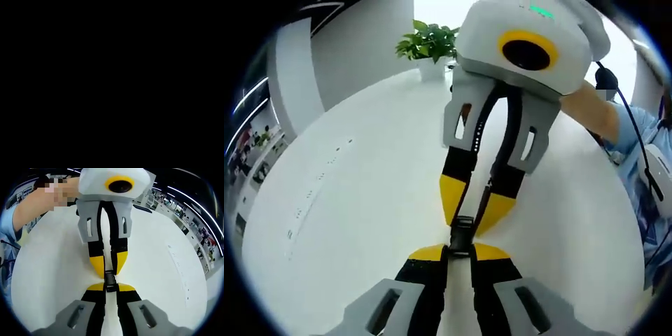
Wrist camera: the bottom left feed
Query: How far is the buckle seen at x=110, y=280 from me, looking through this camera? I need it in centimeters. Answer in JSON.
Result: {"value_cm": 12.3}
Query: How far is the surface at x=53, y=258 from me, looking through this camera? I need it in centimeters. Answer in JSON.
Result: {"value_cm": 12.7}
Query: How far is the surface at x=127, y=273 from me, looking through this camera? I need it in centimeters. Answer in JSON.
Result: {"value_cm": 14.1}
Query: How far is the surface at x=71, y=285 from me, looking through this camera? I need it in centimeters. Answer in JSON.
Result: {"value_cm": 10.7}
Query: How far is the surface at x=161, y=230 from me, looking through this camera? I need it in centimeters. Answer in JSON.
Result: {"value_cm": 30.3}
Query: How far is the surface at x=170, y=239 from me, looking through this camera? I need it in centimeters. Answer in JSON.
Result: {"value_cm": 27.4}
